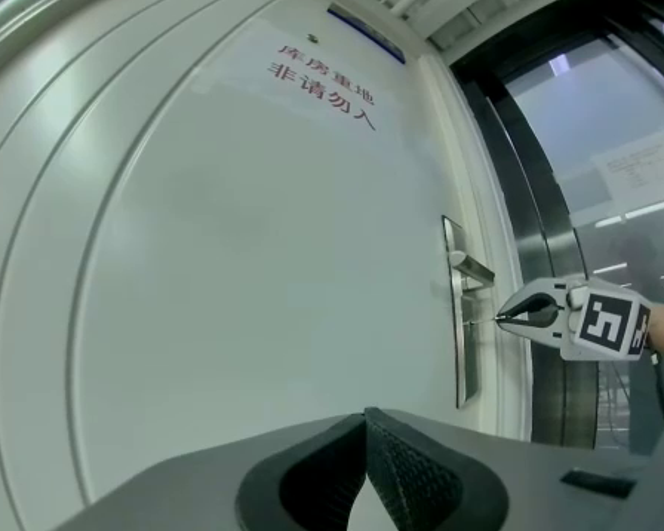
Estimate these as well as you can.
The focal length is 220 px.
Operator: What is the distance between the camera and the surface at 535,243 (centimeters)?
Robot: About 55.4 cm.
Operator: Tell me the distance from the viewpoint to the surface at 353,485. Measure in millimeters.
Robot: About 72 mm.
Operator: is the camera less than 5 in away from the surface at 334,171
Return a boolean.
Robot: False
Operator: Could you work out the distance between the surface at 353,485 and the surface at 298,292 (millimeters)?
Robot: About 153 mm.
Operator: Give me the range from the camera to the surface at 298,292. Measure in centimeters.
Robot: About 20.0 cm.
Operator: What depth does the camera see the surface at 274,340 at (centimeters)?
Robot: About 17.6 cm.
